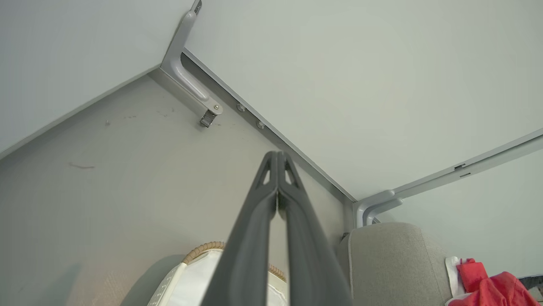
Prompt: Distance of the spot at pixel x=367, y=65 from the lens in cm?
Response: about 56.5 cm

Prompt: Estimate depth: the spot at pixel x=218, y=54. In cm, please.
Response: about 63.6 cm

Prompt: Which is the far one, the spot at pixel x=270, y=138 or the spot at pixel x=351, y=94?
Response: the spot at pixel x=270, y=138

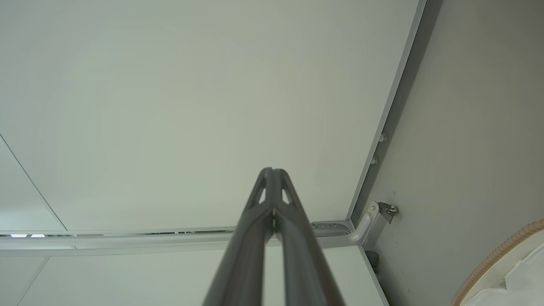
Prompt: Distance of the spot at pixel x=334, y=142 from the lens in cm?
Response: about 74.3 cm

Prompt: Estimate depth: the spot at pixel x=348, y=118. In cm, please.
Response: about 69.9 cm

Prompt: Which is the far one, the spot at pixel x=516, y=185 or the spot at pixel x=97, y=25?
Response: the spot at pixel x=97, y=25

